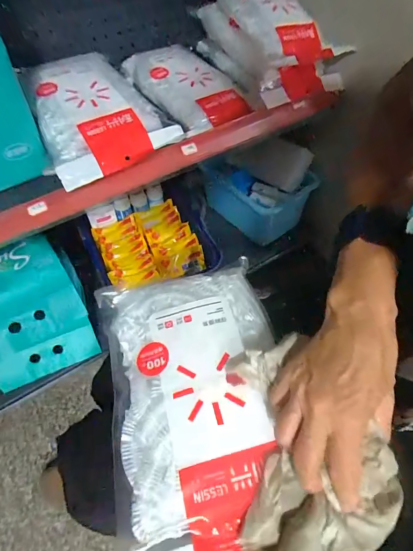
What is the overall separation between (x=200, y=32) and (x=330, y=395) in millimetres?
681

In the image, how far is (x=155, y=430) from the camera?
0.31 meters

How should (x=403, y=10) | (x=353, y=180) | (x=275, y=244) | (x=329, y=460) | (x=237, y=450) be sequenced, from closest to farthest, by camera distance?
(x=329, y=460) < (x=237, y=450) < (x=403, y=10) < (x=353, y=180) < (x=275, y=244)

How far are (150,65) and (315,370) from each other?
581 mm

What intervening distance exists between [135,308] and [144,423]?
0.397ft

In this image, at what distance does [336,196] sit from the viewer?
78.9 centimetres

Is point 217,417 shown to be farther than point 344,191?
No

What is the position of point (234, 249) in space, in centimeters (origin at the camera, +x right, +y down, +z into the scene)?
(6.8, -6.5, 85.1)

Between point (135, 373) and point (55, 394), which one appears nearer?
point (135, 373)

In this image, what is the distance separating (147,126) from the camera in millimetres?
508

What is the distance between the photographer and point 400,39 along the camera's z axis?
0.61 metres

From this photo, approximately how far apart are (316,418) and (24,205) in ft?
1.50

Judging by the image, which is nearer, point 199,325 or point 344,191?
point 199,325

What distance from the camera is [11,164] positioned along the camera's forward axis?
491 millimetres

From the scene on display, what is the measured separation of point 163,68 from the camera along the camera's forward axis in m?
0.61

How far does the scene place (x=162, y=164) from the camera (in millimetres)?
529

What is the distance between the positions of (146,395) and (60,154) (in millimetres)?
348

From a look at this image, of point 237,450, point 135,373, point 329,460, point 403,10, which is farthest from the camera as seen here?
point 403,10

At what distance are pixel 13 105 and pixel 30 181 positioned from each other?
103mm

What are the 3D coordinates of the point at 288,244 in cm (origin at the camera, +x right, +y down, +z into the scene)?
(20.1, -7.5, 84.7)

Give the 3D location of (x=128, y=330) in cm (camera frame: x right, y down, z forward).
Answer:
(-8.3, 5.9, 36.9)

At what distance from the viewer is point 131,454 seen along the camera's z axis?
30.4 cm

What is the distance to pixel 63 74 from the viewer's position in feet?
1.73
